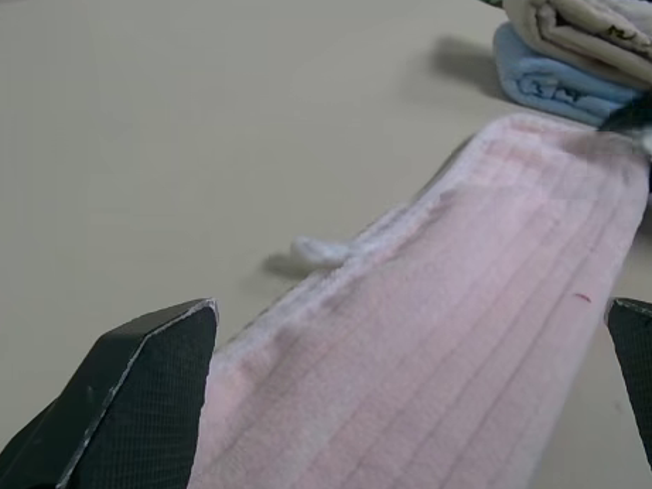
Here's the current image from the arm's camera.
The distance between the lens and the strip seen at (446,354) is 0.222 metres.
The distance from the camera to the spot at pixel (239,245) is 0.261 metres.
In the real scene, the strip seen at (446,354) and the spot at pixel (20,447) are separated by 0.182 metres, point to point.
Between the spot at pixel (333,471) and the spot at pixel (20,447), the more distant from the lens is the spot at pixel (333,471).
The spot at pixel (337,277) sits 0.249 metres from the camera.
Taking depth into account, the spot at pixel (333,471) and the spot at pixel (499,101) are 0.385 metres apart.
